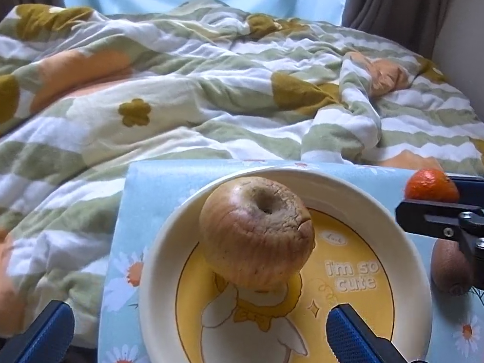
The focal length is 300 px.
(1) With the photo rotated by two full turns, is the kiwi to the left or right of the wrinkled apple?
Solution: Right.
(2) If the photo were flipped horizontally, which side would the kiwi be on, left or right?
Solution: Left.
